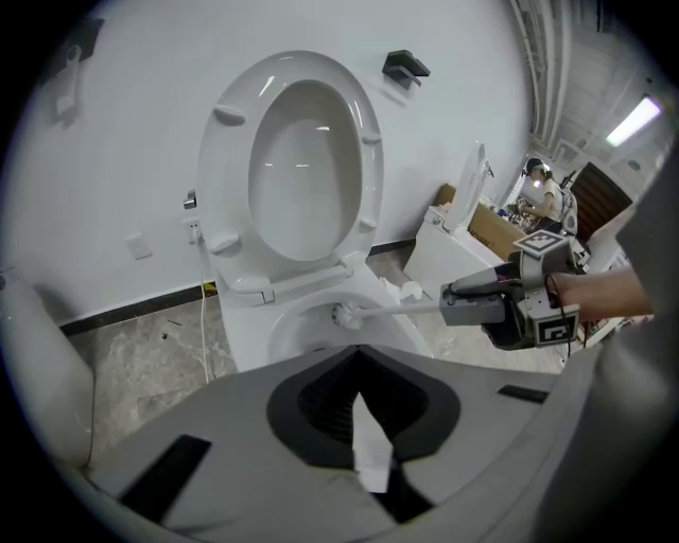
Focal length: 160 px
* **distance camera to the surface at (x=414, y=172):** 850 mm
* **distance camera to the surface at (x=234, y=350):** 220 mm
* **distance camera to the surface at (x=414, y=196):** 1009 mm
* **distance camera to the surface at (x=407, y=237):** 1332 mm
